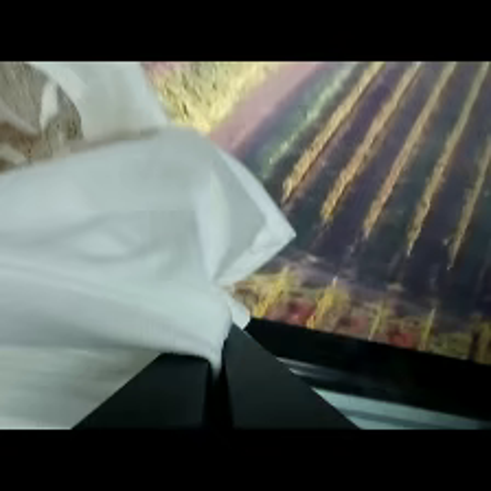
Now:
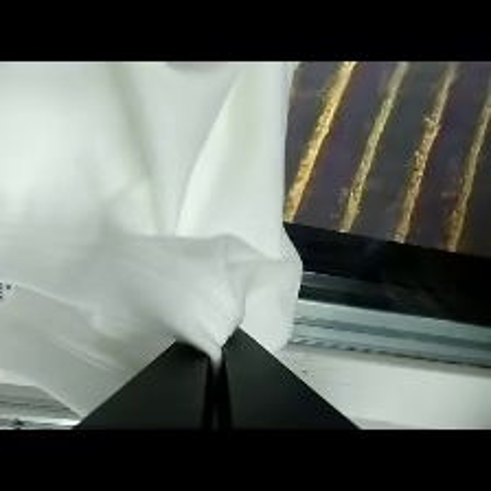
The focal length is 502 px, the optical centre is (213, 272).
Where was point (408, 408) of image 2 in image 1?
out of view
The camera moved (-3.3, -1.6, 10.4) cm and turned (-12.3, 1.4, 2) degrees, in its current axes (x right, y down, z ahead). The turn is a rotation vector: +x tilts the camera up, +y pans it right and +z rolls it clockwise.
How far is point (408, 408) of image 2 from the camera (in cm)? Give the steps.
Match in image 1: out of view, so can't triangulate
Depth ≈ 45.1 cm
